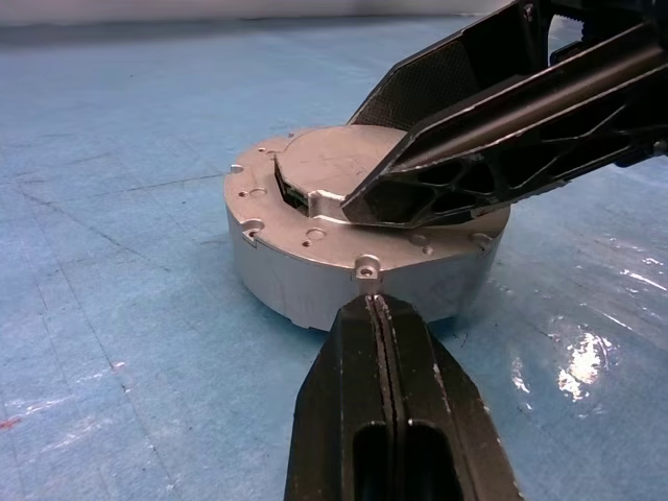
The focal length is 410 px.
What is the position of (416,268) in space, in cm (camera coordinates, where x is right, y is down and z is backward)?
(2.0, 0.3, -10.4)

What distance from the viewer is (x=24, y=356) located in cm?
11.5

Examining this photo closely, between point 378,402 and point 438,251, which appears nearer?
point 378,402

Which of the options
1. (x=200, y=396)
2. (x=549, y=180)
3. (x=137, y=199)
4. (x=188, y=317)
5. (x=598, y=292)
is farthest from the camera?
(x=137, y=199)

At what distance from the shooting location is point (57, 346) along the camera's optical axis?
0.12 meters

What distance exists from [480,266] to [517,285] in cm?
5.5

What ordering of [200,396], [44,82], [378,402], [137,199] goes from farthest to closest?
[44,82] > [137,199] > [200,396] > [378,402]

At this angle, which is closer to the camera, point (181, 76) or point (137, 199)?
point (137, 199)

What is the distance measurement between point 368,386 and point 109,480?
2.73 inches

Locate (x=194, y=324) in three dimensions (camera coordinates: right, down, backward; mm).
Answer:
(-45, 22, -130)

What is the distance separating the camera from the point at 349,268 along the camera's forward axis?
0.10m

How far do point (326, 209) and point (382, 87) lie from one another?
0.201 ft

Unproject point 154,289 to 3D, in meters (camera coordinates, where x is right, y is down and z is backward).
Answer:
(-0.062, 0.012, -0.140)

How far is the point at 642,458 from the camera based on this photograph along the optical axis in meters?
0.11

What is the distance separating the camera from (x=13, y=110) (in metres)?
0.26

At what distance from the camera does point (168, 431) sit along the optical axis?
0.10 meters

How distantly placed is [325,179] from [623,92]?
7.1 cm

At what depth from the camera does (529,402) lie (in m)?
0.12

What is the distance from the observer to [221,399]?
110mm

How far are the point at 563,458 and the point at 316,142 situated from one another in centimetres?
11.4

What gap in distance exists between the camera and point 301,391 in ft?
0.23
